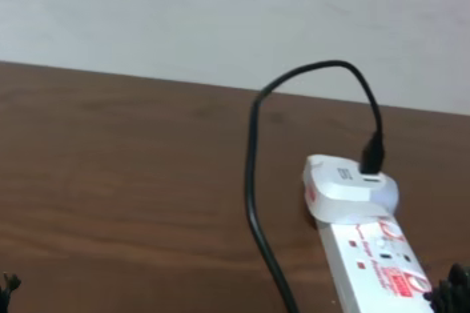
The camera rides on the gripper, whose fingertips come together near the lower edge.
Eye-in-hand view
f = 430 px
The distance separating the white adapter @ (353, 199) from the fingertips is 267 mm.
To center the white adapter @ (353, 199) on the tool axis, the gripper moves 107 mm right and 102 mm down.
